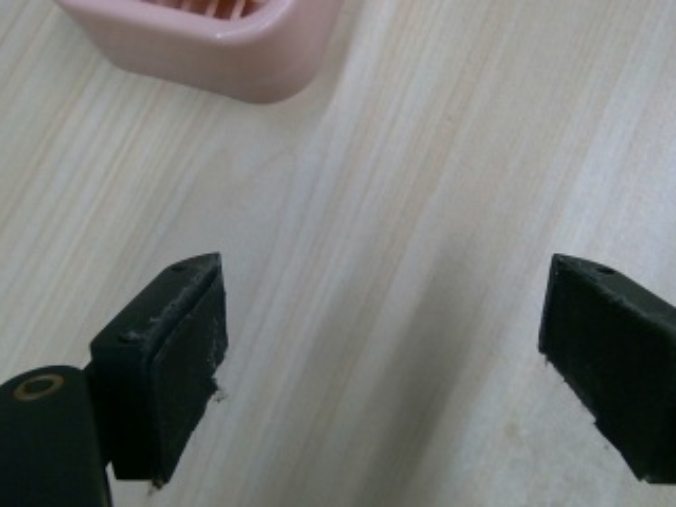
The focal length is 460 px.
Operator: Along the viewing direction, how far away is the point at [408, 148]?
Robot: Maybe 150 mm.
Operator: Which is further into the scene, the point at [482, 313] or the point at [670, 387]?
Robot: That's the point at [482, 313].
Operator: Estimate depth: the point at [649, 231].
Robot: I'd say 138 mm.
